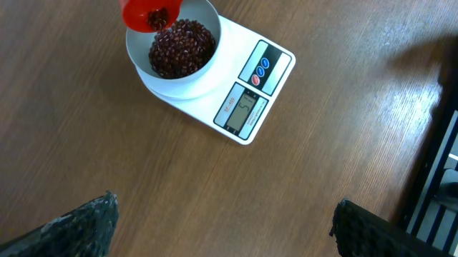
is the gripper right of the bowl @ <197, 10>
yes
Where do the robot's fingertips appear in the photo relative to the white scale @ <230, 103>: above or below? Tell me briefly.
The robot's fingertips appear below the white scale @ <230, 103> in the photo.
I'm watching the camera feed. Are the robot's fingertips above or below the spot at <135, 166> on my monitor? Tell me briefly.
In the frame, the robot's fingertips are below the spot at <135, 166>.
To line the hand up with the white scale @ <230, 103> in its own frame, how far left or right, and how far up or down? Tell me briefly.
You'd move 1 millimetre right and 42 millimetres down.
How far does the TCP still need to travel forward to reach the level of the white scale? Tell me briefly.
244 millimetres in the pointing direction.
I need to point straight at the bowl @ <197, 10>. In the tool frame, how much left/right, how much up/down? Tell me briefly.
Move the gripper 42 millimetres left and 79 millimetres up.
